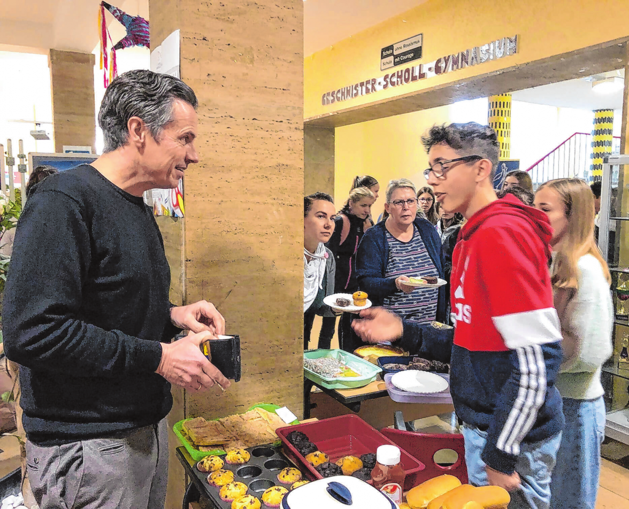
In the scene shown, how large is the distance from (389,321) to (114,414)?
910mm

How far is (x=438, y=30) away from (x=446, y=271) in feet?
9.86

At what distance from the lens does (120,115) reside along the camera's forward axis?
1.37 metres

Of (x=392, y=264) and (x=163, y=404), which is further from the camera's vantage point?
(x=392, y=264)

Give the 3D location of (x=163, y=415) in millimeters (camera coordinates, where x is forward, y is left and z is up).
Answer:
(1484, 454, -483)

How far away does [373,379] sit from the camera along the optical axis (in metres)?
2.43

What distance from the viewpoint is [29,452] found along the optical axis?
4.40 feet

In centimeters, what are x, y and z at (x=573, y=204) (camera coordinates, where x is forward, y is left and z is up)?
(216, -113, 22)

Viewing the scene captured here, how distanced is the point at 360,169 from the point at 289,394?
6.60 m

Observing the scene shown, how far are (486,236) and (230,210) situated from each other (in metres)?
1.15

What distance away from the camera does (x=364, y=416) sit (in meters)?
2.68

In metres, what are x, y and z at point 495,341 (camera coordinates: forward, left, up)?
(1.36, -0.50, -0.24)

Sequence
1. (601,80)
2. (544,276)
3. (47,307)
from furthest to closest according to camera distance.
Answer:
1. (601,80)
2. (544,276)
3. (47,307)

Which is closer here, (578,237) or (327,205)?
(578,237)

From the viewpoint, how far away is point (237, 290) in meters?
2.18

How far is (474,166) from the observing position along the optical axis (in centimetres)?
154

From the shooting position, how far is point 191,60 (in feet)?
6.58

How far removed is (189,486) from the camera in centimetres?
188

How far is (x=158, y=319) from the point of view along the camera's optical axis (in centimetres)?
146

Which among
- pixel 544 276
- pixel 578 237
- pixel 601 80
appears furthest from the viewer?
pixel 601 80

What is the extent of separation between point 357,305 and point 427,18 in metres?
4.12

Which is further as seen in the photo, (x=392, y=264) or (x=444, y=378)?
(x=392, y=264)

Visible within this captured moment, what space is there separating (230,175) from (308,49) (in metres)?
6.43
